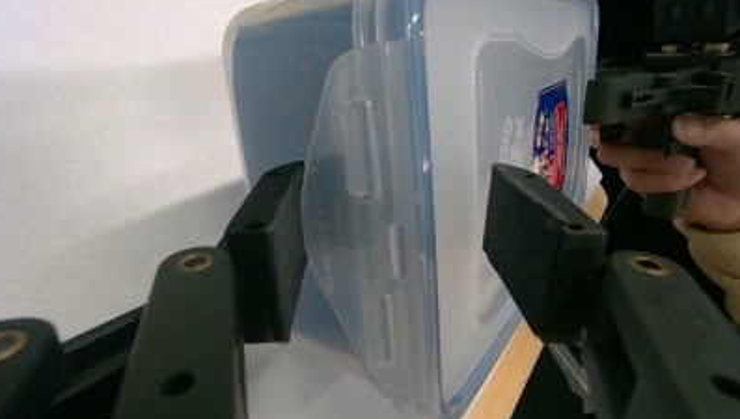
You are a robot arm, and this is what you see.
- How far is the spot at (x=623, y=103) from me, looking through this camera, in centimetres? Number only.
= 20.8
- Would you say the side latch located at (x=355, y=226) lies more than 22 centimeters from where the camera is? Write 1 for yes and 0 for no.
= 0
- The spot at (x=49, y=306) — depth, in centimetres? Number only.
= 11.8
- depth of the spot at (x=558, y=313)
In centimetres, please. Number only.
= 8.1
- Guess how far the spot at (x=250, y=151) is from the lens. In centimetres, please. Number only.
= 14.2
- How far is the side latch located at (x=355, y=226) to the spot at (x=250, y=151), in centimetres? Number only.
= 5.8
